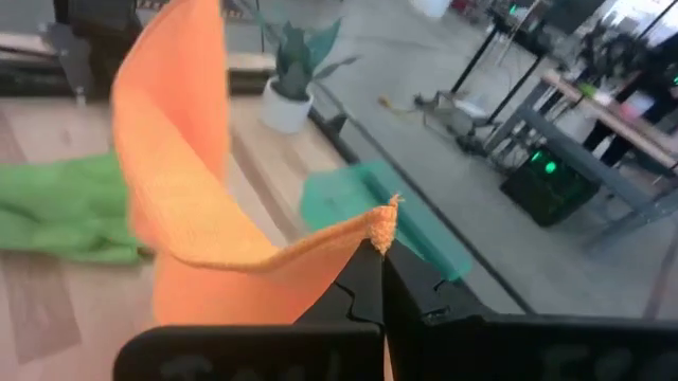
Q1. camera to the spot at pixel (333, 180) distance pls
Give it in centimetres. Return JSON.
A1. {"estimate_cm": 59.7}

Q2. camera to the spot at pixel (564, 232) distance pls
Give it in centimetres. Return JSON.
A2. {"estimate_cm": 282.5}

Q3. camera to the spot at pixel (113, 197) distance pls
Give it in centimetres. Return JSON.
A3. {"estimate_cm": 40.2}

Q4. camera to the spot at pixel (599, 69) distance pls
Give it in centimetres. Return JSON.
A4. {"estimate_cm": 293.4}

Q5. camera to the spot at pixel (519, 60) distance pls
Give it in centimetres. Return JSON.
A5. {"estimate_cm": 328.1}

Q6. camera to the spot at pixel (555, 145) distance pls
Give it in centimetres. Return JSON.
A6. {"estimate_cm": 268.4}

